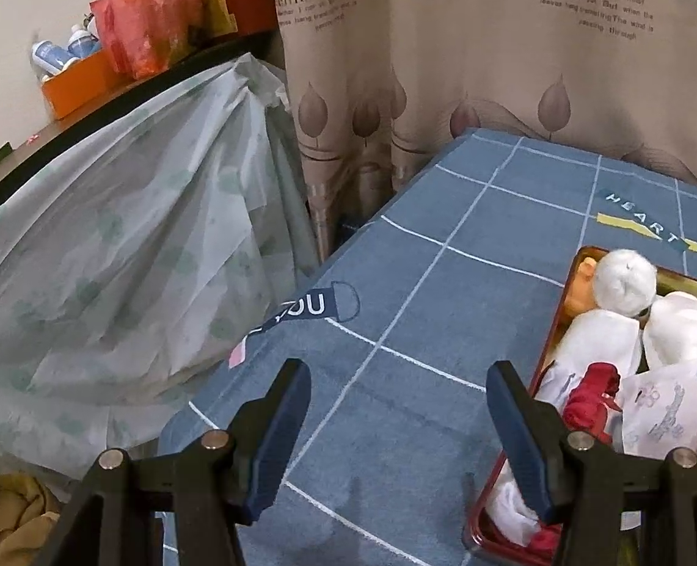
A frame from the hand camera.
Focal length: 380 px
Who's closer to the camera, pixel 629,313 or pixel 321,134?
Pixel 629,313
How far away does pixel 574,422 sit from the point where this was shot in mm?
159 mm
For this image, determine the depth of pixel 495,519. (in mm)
144 mm
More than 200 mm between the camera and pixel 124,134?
Yes
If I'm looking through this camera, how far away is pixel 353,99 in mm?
617 mm
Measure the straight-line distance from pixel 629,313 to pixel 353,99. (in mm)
580 mm
